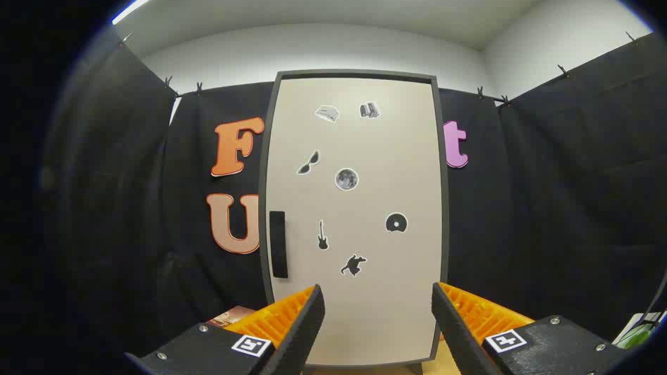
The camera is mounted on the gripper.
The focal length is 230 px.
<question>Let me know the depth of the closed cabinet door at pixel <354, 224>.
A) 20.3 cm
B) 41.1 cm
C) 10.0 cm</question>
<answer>B</answer>
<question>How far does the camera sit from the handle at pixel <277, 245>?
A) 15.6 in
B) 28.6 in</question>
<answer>A</answer>
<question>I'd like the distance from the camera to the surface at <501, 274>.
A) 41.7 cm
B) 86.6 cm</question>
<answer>B</answer>
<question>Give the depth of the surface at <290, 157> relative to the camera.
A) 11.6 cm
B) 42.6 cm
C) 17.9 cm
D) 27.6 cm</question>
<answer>B</answer>
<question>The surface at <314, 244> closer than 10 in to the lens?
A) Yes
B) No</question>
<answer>B</answer>
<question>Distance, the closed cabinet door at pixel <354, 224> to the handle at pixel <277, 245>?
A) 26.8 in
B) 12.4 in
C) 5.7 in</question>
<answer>C</answer>
